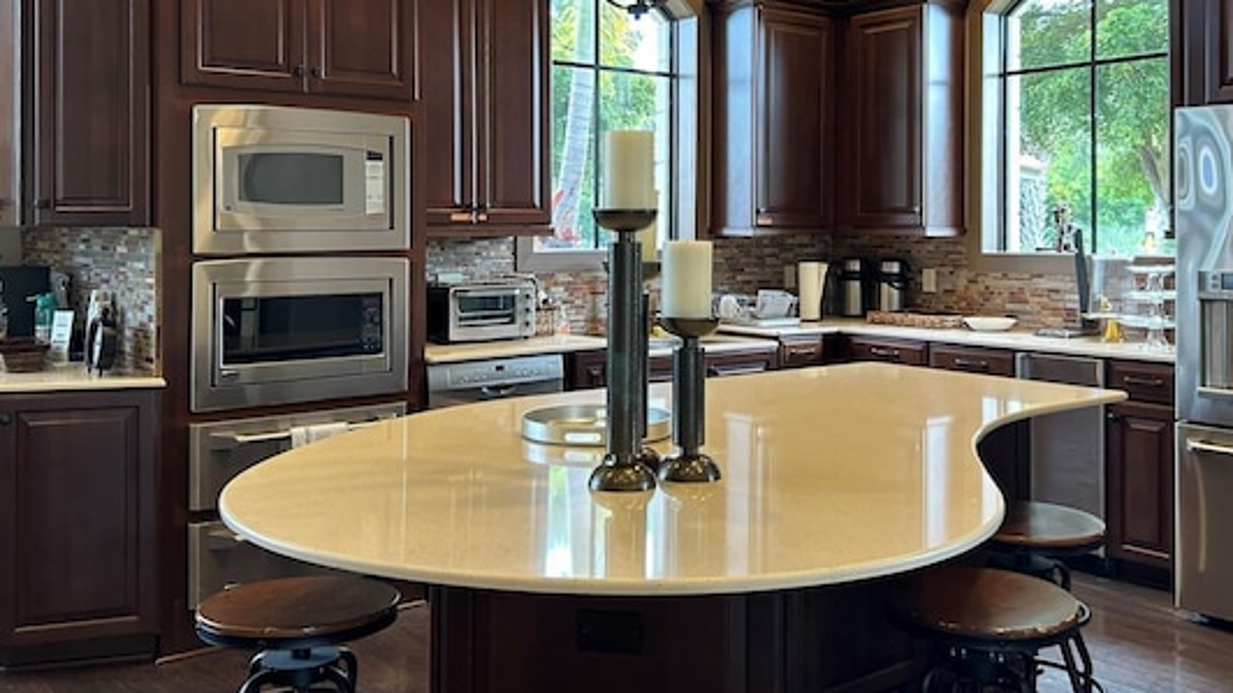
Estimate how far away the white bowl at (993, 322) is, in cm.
571.9
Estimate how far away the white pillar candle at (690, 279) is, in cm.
212.9
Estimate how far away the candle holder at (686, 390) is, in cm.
220.7
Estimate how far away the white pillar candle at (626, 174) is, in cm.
209.8
